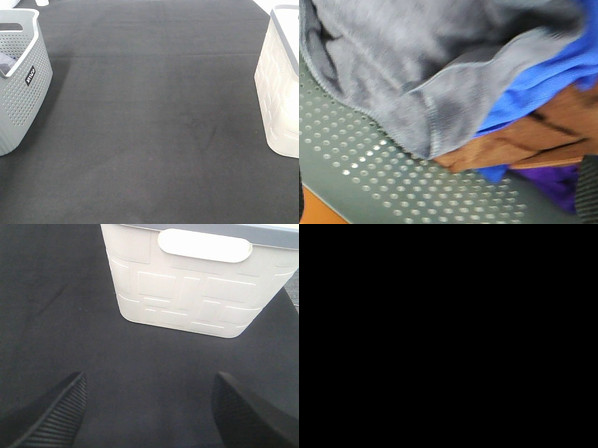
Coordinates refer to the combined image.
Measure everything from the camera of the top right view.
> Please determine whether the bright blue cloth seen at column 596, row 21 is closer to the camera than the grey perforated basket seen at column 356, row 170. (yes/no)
Yes.
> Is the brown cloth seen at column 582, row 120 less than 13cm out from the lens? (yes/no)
No.
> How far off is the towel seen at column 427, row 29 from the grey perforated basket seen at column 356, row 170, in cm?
12.4cm.
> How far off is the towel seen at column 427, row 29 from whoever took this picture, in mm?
259mm.
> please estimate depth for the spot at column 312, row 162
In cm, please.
26.8cm.
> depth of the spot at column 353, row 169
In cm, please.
27.7cm.
